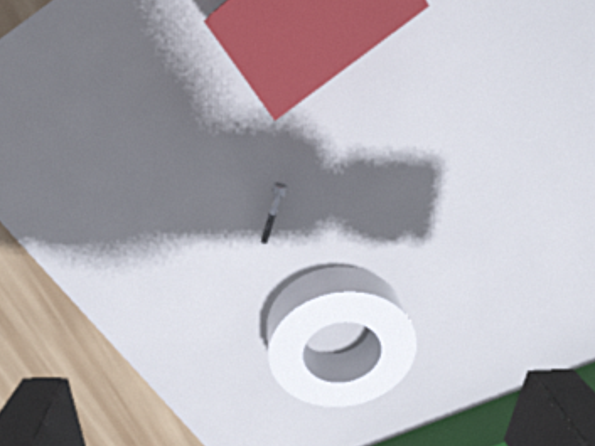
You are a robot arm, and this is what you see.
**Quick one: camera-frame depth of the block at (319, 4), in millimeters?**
Depth: 140 mm.

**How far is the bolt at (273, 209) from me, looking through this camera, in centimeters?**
Somewhere near 18.9 cm.

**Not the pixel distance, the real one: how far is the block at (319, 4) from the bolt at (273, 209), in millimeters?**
They're about 73 mm apart.

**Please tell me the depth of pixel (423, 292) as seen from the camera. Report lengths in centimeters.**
Its depth is about 21.6 cm.

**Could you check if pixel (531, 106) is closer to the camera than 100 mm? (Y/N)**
N

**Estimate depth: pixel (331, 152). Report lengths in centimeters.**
Depth: 18.6 cm.

